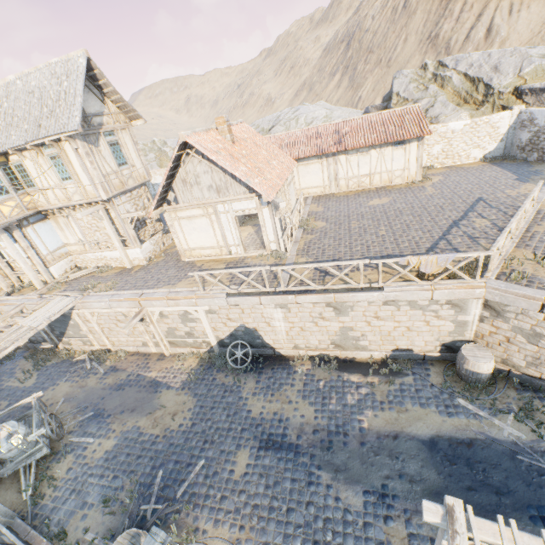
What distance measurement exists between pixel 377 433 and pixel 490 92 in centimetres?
2517

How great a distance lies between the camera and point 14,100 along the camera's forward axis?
13.1 metres

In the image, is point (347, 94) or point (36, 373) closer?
point (36, 373)

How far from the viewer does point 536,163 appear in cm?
1736

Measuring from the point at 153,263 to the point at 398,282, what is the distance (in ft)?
42.3

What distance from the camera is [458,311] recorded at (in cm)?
931

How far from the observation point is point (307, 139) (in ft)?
66.0

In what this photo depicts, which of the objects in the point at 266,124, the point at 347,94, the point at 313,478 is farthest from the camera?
the point at 347,94

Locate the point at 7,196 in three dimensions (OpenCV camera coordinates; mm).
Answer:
(-13119, -3769, 13477)

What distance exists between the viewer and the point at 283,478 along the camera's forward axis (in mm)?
8141

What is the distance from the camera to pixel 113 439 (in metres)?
10.3

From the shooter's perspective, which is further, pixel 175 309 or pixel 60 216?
pixel 60 216

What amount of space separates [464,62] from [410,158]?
12555mm

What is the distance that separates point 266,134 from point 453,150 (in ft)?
60.7

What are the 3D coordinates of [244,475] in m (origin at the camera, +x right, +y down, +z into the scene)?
(-0.85, 6.27, 8.41)

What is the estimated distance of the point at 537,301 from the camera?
25.4 feet

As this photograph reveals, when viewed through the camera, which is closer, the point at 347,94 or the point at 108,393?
the point at 108,393

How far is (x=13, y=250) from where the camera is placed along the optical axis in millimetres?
14055

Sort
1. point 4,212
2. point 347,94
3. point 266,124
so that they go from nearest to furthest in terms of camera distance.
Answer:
point 4,212, point 266,124, point 347,94

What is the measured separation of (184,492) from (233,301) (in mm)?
6305

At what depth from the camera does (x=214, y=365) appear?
493 inches

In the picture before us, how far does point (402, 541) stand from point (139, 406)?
32.8 ft

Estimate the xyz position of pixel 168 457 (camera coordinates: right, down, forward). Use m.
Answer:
(-3.57, 6.35, 9.34)
